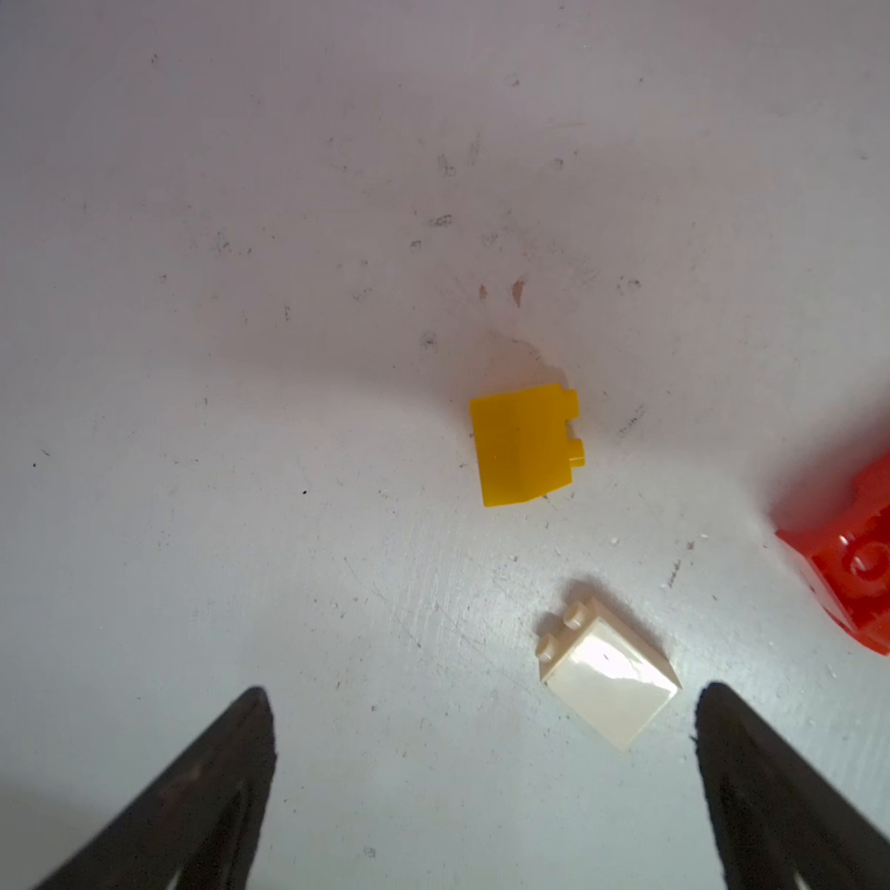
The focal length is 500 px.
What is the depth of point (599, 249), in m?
0.17
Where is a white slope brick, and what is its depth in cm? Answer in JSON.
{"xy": [607, 677], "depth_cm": 17.3}
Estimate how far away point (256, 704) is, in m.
0.09
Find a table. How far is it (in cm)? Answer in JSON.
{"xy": [69, 386], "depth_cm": 19.1}
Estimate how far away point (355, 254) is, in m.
0.17
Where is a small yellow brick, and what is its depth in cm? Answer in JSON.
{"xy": [524, 446], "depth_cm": 15.0}
